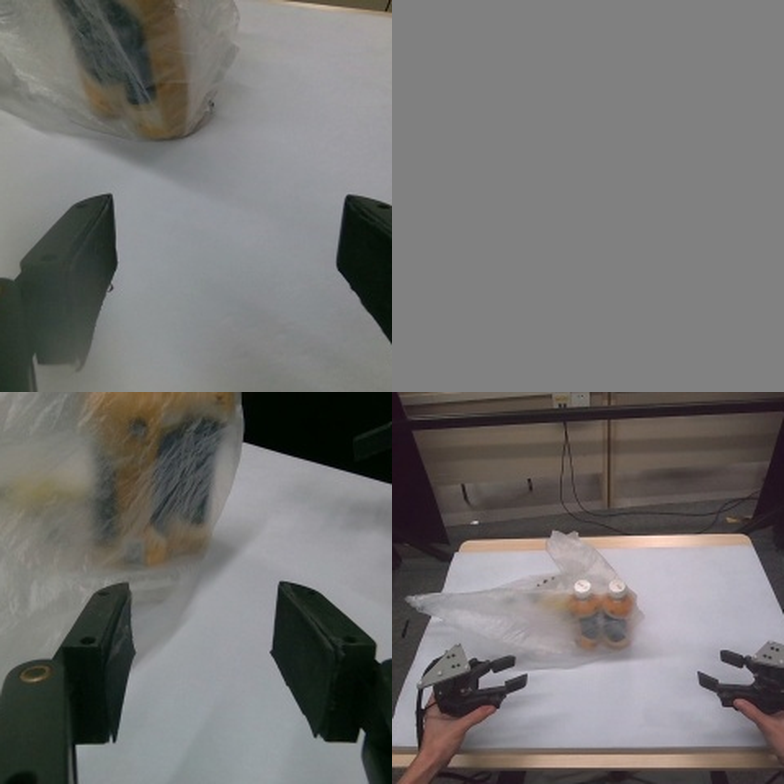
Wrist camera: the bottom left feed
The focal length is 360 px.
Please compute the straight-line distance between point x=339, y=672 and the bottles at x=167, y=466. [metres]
Approximately 0.18 m.

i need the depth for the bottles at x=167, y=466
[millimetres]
Approximately 224 mm.

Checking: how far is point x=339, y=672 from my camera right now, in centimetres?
Approximately 7 cm.

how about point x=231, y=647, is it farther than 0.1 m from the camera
Yep.

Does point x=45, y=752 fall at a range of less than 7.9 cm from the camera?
Yep.

